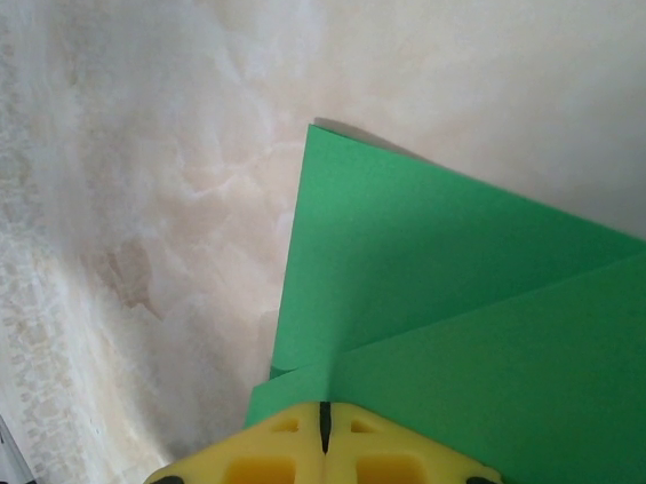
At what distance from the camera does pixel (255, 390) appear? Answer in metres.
About 0.11 metres.
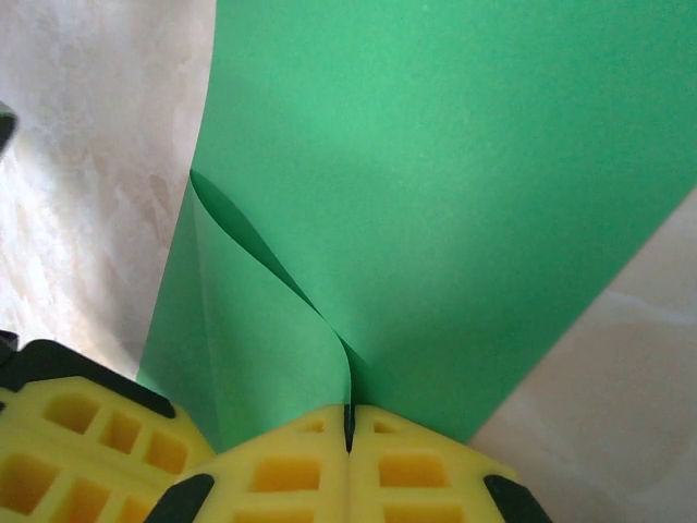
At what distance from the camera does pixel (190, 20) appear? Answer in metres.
About 0.11 metres.
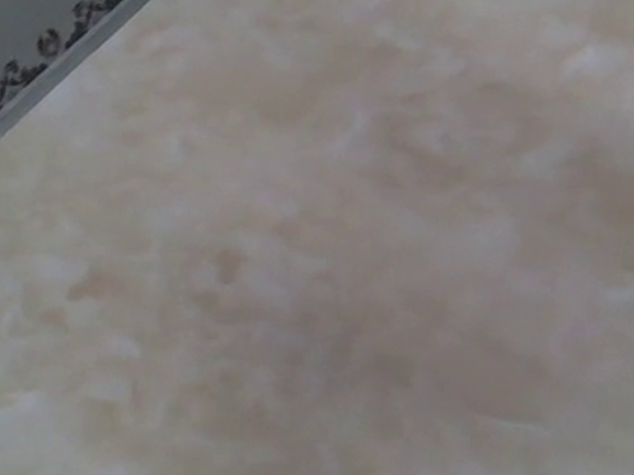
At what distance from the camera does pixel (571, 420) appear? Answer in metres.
About 0.22 metres.
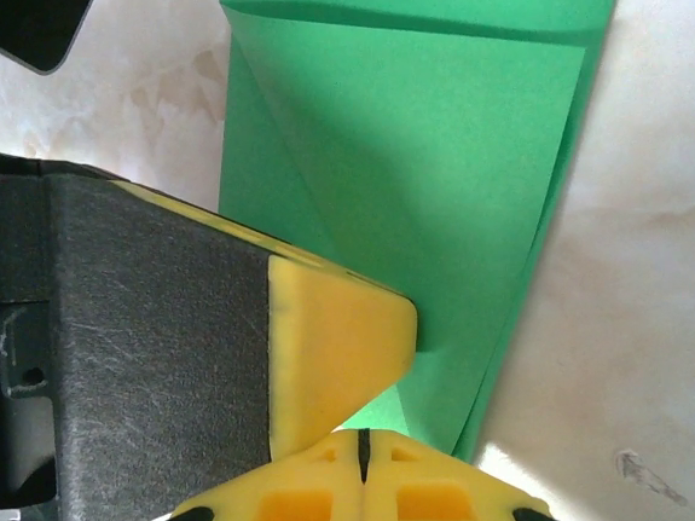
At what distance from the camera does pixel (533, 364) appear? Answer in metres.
About 0.09 metres.
